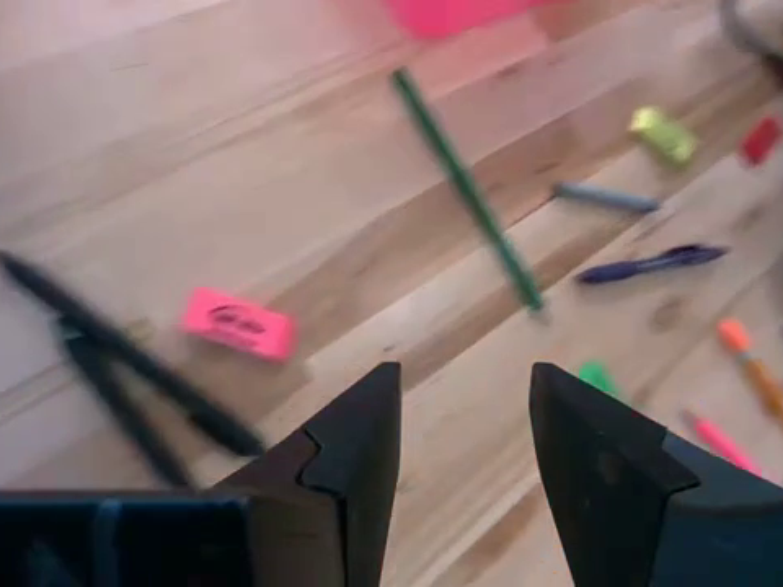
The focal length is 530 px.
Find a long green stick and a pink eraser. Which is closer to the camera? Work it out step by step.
Long green stick: at (457, 172), depth ≈ 31.2 cm
Pink eraser: at (224, 318), depth ≈ 24.7 cm
Depths: 24.7 < 31.2
Answer: pink eraser
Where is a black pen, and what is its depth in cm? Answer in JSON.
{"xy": [221, 426], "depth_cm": 24.0}
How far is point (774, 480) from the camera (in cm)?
38.4
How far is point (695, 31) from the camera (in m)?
0.421
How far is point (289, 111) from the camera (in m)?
0.278
